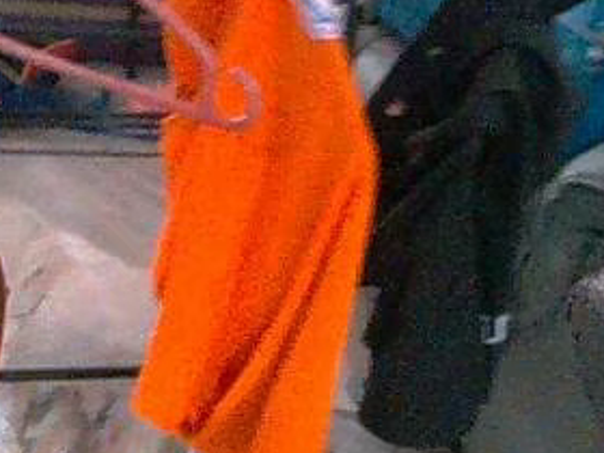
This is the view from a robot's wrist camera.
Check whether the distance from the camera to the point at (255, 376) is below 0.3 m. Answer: nope
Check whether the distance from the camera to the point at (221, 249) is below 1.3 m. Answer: yep
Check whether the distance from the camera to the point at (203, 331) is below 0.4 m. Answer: nope
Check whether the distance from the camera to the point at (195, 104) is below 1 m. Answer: yep
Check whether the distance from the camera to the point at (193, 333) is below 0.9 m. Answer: yep
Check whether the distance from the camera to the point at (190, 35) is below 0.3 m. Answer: nope
